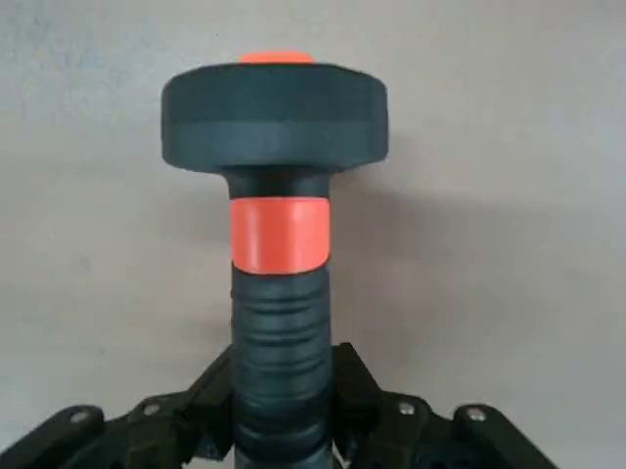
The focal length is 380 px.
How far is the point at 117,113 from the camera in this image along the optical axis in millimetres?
192

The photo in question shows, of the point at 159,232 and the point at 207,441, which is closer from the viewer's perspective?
the point at 207,441

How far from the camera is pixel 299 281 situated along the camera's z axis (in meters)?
0.096

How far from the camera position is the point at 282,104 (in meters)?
0.077

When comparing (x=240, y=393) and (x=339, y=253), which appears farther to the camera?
(x=339, y=253)

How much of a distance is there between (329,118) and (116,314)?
0.191m

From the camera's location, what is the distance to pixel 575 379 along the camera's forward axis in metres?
0.218

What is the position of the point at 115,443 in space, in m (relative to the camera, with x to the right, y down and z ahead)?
(-0.048, 0.049, 0.090)

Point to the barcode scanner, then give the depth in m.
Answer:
(276, 114), 0.077 m

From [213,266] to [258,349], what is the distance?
0.387 ft

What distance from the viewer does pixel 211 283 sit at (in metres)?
0.209

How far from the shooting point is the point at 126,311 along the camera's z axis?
0.214m

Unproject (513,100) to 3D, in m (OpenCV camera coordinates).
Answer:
(0.098, -0.069, 0.186)

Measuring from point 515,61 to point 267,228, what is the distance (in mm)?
164

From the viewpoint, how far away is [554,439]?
0.227 m

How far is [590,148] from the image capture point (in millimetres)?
190

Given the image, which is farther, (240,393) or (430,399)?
(430,399)

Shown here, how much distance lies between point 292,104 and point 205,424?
0.279ft
